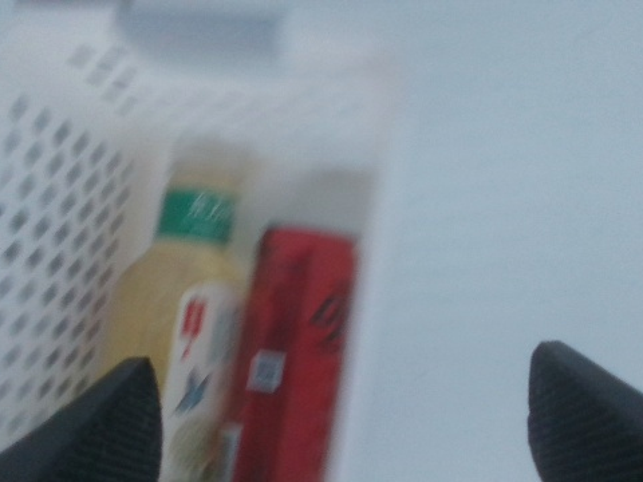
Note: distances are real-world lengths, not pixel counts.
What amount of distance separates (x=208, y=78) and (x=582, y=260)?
220mm

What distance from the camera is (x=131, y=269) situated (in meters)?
0.315

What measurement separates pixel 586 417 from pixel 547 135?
0.932 ft

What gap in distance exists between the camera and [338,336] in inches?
11.66

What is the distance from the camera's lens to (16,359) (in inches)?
11.51

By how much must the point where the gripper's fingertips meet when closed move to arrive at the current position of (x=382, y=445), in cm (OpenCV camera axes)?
(2.7, 8.0, 21.2)

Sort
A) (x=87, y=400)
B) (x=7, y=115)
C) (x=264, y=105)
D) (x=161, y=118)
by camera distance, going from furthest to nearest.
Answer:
(x=161, y=118)
(x=264, y=105)
(x=7, y=115)
(x=87, y=400)

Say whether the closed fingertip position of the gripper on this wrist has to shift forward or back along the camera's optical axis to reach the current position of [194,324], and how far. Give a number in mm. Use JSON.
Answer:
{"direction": "forward", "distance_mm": 165}

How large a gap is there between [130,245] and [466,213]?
0.656 ft

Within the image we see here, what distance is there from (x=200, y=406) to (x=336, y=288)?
86mm

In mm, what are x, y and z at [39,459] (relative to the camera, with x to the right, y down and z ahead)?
(-37, 29, 81)

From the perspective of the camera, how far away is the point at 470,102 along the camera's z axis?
36.6cm

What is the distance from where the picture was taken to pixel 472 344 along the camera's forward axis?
0.334 metres

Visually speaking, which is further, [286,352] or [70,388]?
[70,388]

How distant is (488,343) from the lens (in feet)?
1.091

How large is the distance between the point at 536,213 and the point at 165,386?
22.0cm

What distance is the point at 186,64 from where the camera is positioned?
0.273 metres

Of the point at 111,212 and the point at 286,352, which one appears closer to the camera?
the point at 286,352

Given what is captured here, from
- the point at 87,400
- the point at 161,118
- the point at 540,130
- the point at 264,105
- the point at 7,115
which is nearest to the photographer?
the point at 87,400

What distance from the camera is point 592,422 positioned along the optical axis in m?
0.096

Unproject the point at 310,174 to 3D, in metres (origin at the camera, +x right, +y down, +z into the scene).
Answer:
(-0.007, -0.041, 0.379)

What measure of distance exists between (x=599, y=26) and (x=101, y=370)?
34.6 cm

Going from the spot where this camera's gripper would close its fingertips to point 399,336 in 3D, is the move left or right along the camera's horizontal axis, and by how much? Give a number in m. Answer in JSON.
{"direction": "right", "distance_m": 0.038}

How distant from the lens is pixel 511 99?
361mm

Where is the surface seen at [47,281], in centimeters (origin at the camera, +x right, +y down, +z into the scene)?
(-13.6, 2.0, 30.6)

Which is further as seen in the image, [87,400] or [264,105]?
[264,105]

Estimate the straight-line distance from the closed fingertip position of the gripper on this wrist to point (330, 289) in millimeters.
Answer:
181
